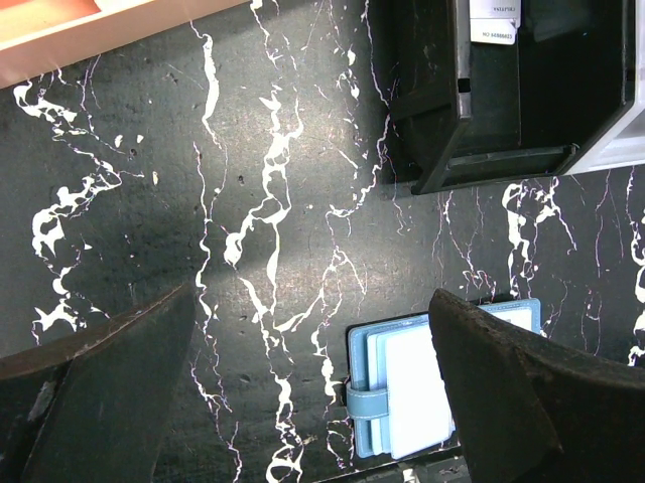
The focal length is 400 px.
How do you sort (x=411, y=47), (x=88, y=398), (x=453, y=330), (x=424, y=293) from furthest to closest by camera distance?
(x=424, y=293), (x=411, y=47), (x=453, y=330), (x=88, y=398)

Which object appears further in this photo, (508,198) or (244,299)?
(508,198)

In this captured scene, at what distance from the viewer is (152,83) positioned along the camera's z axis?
0.750ft

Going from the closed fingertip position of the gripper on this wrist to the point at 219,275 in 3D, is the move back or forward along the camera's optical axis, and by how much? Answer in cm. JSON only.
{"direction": "forward", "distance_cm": 10.5}

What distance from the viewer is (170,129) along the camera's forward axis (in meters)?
0.23

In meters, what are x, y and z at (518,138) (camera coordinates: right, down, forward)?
(0.153, -0.080, 0.295)

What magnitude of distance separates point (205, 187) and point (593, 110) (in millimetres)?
246

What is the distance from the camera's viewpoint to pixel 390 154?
10.79 inches

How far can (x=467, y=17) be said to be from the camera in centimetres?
19.1

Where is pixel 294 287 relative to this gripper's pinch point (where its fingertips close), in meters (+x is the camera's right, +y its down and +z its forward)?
(-0.012, 0.010, 0.120)

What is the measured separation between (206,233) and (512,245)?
23.5 cm

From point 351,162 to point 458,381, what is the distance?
180mm

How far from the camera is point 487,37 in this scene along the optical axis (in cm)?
27.1

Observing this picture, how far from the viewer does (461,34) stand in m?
0.19

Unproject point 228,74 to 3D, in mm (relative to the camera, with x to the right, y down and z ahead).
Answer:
(-53, -103, 239)

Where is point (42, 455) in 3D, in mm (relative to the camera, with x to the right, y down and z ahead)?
(-47, 37, 68)

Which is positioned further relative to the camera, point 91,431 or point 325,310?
point 325,310

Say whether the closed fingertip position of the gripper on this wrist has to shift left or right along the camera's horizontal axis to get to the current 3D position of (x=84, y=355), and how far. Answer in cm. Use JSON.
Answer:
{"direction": "left", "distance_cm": 4.6}

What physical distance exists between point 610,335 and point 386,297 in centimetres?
23.2

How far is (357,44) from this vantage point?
0.26 m

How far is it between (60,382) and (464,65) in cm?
20.4

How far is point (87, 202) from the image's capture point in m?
0.23

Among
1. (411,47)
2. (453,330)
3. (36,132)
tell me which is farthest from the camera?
(411,47)

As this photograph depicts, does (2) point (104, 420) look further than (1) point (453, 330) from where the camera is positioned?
No

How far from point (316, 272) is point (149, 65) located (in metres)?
0.16

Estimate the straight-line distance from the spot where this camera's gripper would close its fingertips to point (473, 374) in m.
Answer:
0.06

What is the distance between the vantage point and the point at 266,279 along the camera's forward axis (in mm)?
263
